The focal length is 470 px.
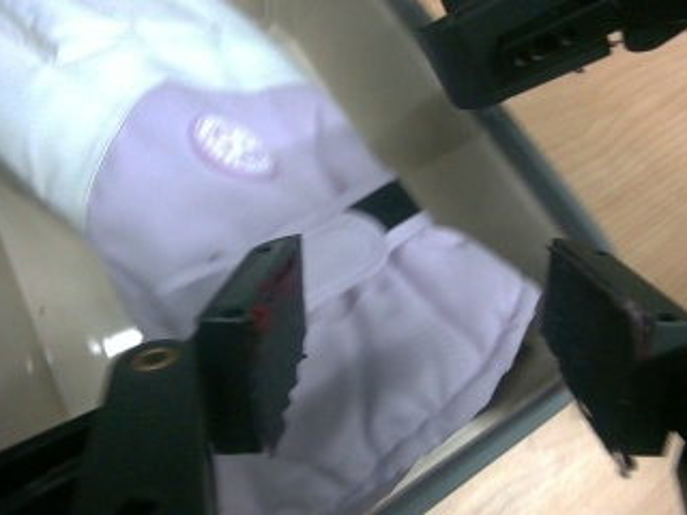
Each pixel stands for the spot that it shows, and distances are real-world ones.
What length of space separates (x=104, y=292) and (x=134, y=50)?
0.102 meters

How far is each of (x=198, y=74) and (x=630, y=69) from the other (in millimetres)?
313

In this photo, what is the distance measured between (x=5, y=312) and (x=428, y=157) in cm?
18.3

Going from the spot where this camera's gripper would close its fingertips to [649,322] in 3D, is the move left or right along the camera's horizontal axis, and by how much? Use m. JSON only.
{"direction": "right", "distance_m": 0.027}

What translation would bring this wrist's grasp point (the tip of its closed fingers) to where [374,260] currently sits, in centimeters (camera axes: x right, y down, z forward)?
(-0.9, -0.7, 3.1)

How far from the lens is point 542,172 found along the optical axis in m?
0.159

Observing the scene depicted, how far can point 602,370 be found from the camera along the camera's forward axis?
78 millimetres

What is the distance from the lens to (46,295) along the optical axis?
0.205m

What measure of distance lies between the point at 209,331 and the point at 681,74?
0.410m

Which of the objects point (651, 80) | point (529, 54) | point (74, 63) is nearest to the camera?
point (529, 54)

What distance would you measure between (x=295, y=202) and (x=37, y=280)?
0.127 metres

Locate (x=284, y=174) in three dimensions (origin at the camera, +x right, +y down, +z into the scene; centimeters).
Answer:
(-2.0, -2.8, 16.2)

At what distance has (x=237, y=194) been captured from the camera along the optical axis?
14.9 centimetres

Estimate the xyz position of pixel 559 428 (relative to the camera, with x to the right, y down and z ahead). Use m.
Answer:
(0.101, 0.080, 0.209)

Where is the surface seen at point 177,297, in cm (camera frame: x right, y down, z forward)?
(-4.2, 1.0, 12.4)

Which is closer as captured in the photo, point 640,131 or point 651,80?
point 640,131

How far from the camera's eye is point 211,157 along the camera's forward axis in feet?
0.493

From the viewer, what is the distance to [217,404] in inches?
2.81

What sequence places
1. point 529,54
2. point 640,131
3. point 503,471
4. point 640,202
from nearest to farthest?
point 529,54 < point 503,471 < point 640,202 < point 640,131

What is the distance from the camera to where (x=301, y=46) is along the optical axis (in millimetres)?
281

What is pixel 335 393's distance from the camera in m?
0.126

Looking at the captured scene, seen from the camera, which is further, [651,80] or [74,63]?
[651,80]

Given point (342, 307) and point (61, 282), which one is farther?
point (61, 282)

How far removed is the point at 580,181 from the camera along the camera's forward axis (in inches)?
10.81

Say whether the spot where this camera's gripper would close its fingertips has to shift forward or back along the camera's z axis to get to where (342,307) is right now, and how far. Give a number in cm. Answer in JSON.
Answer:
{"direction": "forward", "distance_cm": 2.5}

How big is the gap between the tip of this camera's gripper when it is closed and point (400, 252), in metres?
0.038

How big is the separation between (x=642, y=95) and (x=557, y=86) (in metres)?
0.070
